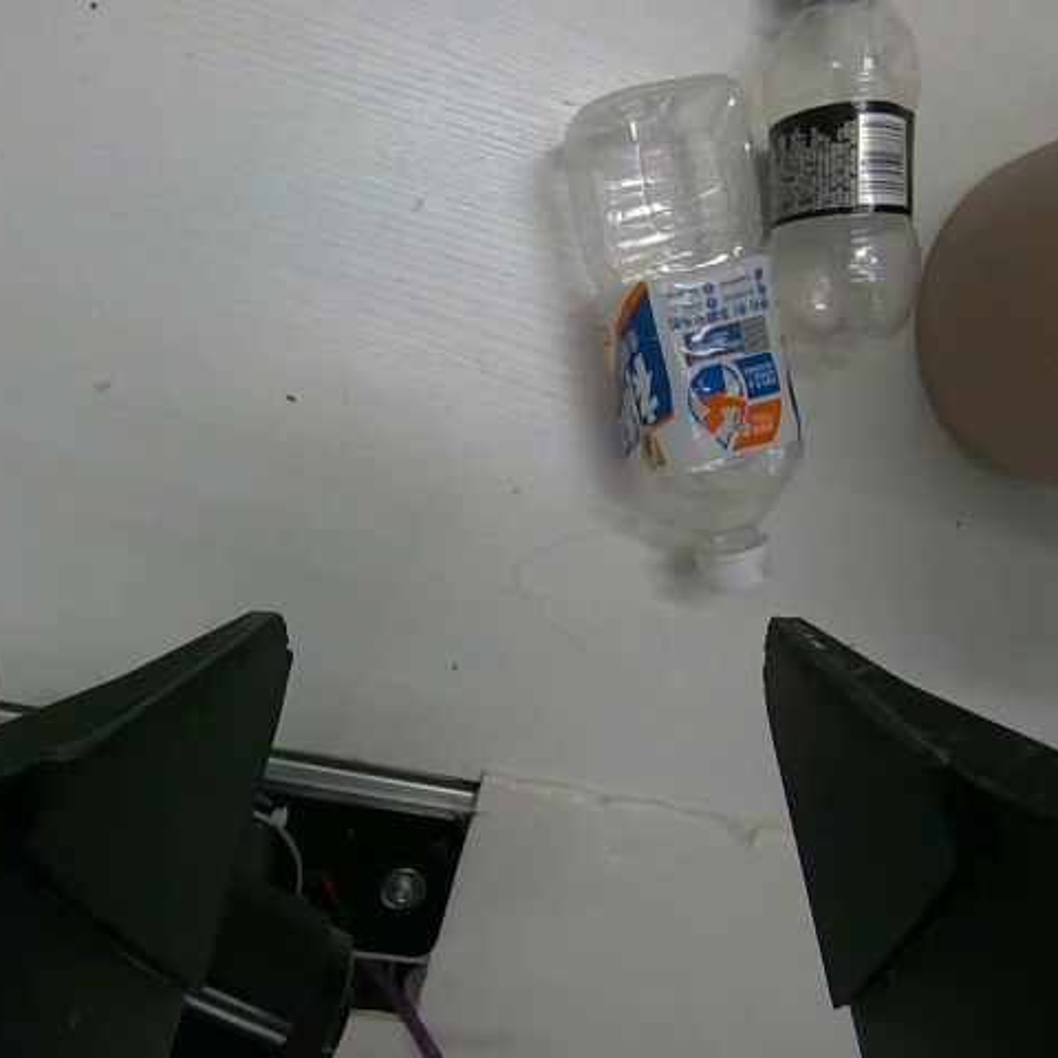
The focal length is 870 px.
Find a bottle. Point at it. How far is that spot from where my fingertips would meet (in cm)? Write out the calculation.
Where the fingertips would meet: at (521, 634), depth: about 14.9 cm
Bottle: at (660, 164), depth: about 31.5 cm
Forward = object depth - fingertip depth = 31.5 - 14.9 = 16.6 cm
Right of the fingertips: about 4.5 cm
Down from the fingertips: about -15.3 cm
Distance = sqrt(forward^2 + right^2 + down^2) = sqrt(16.6^2 + 4.5^2 + (-15.3)^2) = 23.0 cm
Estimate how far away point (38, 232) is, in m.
0.323
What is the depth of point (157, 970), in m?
0.104
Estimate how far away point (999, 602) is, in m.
0.439
